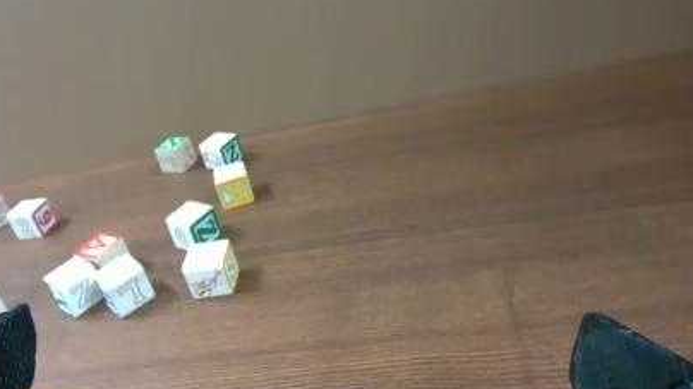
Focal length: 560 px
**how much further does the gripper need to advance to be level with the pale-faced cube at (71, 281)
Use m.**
About 0.253m

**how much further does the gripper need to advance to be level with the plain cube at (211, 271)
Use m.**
About 0.241m

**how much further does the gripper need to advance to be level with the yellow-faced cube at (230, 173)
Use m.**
About 0.379m

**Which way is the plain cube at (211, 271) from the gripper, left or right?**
Left

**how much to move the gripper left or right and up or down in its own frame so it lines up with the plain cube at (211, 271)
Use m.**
Left 0.065m / down 0.176m

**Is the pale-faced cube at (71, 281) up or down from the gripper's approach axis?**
Down

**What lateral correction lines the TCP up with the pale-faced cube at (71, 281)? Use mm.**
Left 172mm

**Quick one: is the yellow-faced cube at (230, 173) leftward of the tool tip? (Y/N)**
Y

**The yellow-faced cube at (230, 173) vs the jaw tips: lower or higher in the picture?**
Higher

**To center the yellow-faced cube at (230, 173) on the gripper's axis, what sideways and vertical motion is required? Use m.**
Left 0.069m / down 0.173m

